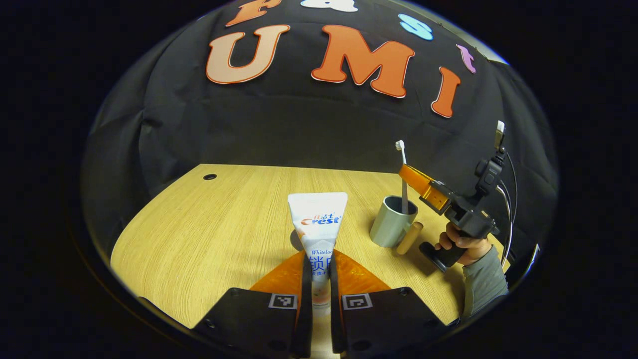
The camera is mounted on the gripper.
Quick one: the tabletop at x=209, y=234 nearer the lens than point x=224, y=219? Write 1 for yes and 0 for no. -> 1
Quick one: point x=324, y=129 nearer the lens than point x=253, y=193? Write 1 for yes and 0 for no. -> 0
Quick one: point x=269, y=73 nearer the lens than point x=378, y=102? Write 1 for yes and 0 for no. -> 1
